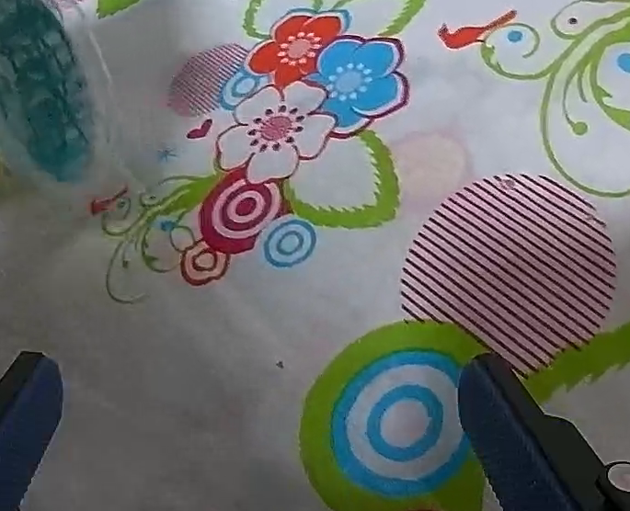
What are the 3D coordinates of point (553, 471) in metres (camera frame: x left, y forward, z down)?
(-0.037, 0.078, 0.034)

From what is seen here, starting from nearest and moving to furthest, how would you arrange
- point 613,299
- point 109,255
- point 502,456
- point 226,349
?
1. point 502,456
2. point 613,299
3. point 226,349
4. point 109,255

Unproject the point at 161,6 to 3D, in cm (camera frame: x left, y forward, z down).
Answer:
(7.2, 24.7, -11.9)

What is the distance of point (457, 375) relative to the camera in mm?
142

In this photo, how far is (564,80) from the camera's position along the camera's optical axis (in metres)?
0.169

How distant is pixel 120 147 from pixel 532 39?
160 millimetres

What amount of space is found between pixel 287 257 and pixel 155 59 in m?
0.120

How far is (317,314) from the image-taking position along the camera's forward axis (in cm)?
16.0

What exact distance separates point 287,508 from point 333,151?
110 millimetres

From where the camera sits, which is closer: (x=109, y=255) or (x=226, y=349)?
(x=226, y=349)

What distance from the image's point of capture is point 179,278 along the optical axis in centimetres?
17.8

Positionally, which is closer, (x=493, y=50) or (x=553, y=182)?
(x=553, y=182)

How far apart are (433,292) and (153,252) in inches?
3.64

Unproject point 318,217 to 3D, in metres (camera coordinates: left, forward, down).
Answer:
(-0.001, 0.174, -0.012)

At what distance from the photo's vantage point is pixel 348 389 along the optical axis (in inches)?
5.84

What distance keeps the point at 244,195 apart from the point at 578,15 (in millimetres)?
137

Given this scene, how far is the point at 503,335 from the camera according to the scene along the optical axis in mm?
143

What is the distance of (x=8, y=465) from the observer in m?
0.083

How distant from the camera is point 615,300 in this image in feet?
0.450

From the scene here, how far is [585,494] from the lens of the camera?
72mm

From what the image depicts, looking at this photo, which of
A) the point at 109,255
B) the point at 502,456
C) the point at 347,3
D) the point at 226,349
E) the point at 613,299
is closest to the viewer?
the point at 502,456

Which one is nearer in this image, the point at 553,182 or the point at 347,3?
the point at 553,182

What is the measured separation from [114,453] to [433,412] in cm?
9.3
